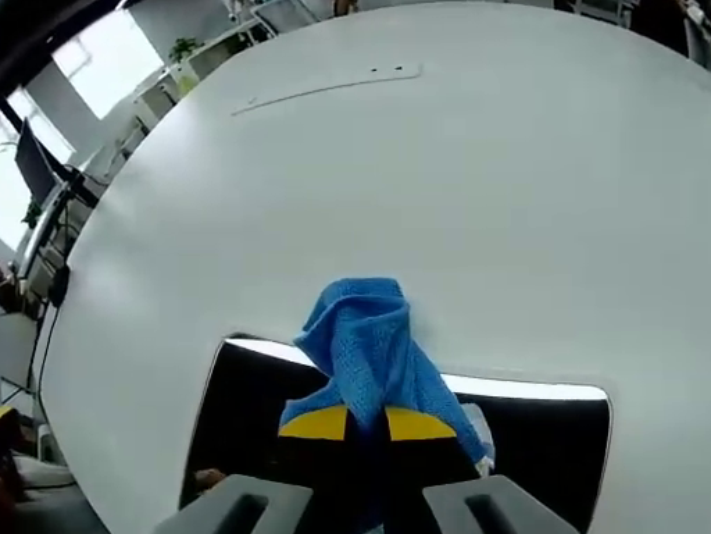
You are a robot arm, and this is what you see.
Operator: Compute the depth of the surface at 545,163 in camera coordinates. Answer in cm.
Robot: 17.7 centimetres
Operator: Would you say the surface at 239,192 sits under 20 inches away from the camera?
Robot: Yes
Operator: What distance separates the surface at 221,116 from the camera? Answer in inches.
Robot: 16.4 inches
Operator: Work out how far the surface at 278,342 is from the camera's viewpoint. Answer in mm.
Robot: 165 millimetres
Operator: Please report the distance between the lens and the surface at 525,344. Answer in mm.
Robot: 125 millimetres
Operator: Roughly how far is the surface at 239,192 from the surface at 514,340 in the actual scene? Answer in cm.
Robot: 25.6 centimetres
